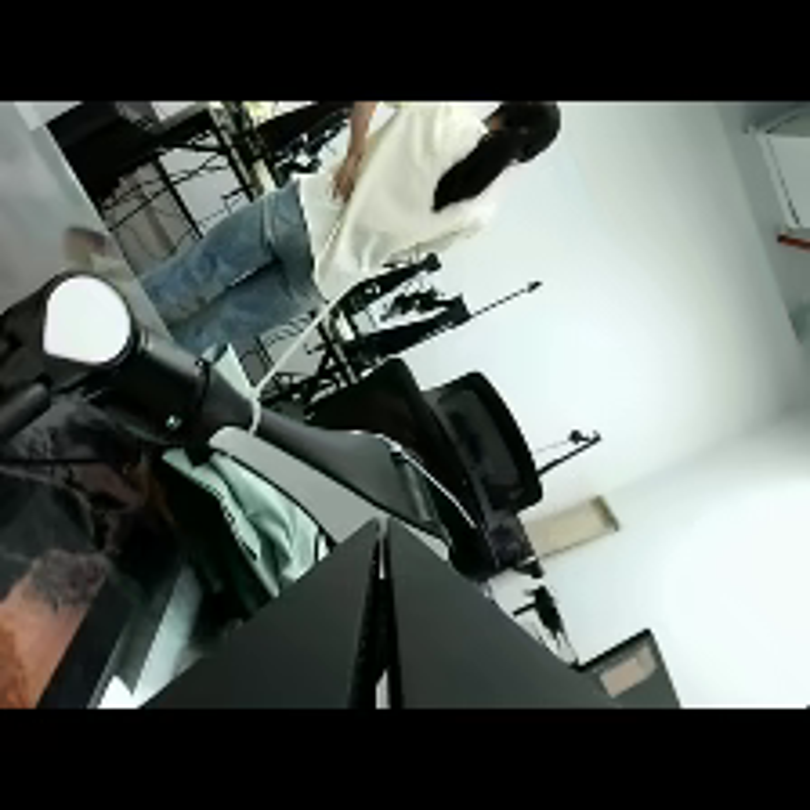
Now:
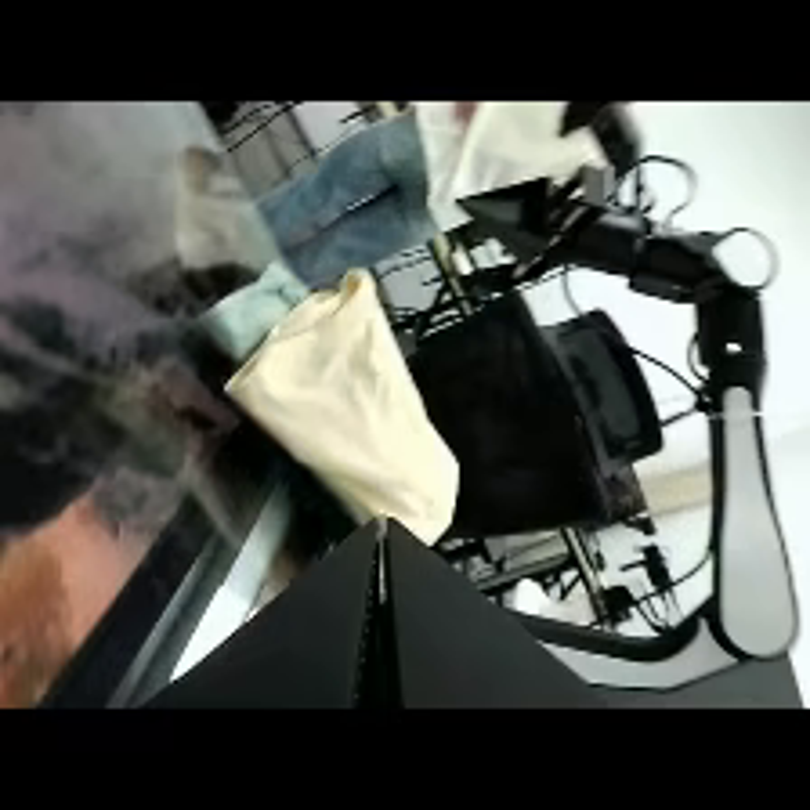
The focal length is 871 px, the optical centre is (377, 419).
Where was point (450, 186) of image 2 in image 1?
[331, 258]
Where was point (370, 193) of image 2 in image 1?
[254, 266]
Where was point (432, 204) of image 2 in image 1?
[314, 275]
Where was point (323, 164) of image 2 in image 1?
[207, 240]
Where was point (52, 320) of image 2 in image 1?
out of view
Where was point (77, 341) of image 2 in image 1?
out of view
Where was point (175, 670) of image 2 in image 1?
hidden
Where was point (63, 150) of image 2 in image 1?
out of view
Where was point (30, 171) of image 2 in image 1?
out of view
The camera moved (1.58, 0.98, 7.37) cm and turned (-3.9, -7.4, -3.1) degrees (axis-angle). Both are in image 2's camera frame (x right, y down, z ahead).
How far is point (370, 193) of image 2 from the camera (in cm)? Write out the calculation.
Same point in image 1: (254, 266)
Lens distortion: small
Corrected for the turn = (254, 266) rotated by (3.9, 7.4, 3.1) degrees = (376, 202)
Parallax in y = 202 - 193 = 9 px, too small to triangulate
Estimated depth ≈ 251.8 cm
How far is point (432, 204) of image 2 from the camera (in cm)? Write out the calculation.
Same point in image 1: (314, 275)
Lens distortion: small
Corrected for the turn = (314, 275) rotated by (3.9, 7.4, 3.1) degrees = (436, 213)
Parallax in y = 213 - 204 = 9 px, too small to triangulate
Estimated depth ≈ 242.5 cm
